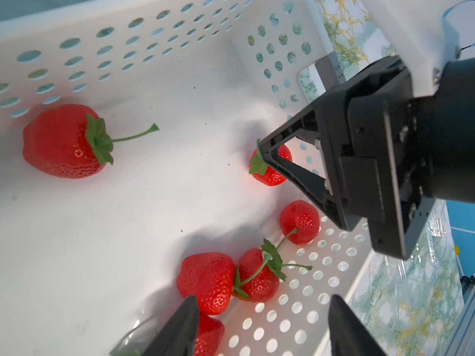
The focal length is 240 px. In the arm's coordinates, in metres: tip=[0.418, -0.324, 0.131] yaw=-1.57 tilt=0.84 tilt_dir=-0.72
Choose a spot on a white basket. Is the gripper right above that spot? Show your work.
White basket: at (43, 261)
Where the gripper would land: (171, 259)
Error right in the image ≈ -0.074 m
Error up in the image ≈ 0.008 m
Image right, in the arm's axes = (cos(yaw), sin(yaw)) = (cos(-1.57), sin(-1.57)) = (0.001, -1.000)
Image up, in the arm's axes = (-sin(yaw), cos(yaw)) = (1.000, 0.001)
Move = error right × image right + error up × image up = -0.074 × (0.001, -1.000) + 0.008 × (1.000, 0.001) = (0.008, 0.074) m
New position = tip + move = (0.418, -0.324) + (0.008, 0.074) = (0.426, -0.250) m
Length of the move = √(0.008² + 0.074²) = 0.074 m
Lined up (within 0.02 m)? 0.074 ≥ 0.02, so no
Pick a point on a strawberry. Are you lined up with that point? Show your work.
Strawberry: at (66, 141)
Where the gripper would land: (171, 259)
Error right in the image ≈ -0.067 m
Error up in the image ≈ 0.072 m
Image right, in the arm's axes = (cos(yaw), sin(yaw)) = (cos(-1.57), sin(-1.57)) = (0.001, -1.000)
Image up, in the arm's axes = (-sin(yaw), cos(yaw)) = (1.000, 0.001)
Move = error right × image right + error up × image up = -0.067 × (0.001, -1.000) + 0.072 × (1.000, 0.001) = (0.072, 0.067) m
New position = tip + move = (0.418, -0.324) + (0.072, 0.067) = (0.490, -0.257) m
Length of the move = √(0.072² + 0.067²) = 0.098 m
Lined up (within 0.02 m)? 0.098 ≥ 0.02, so no
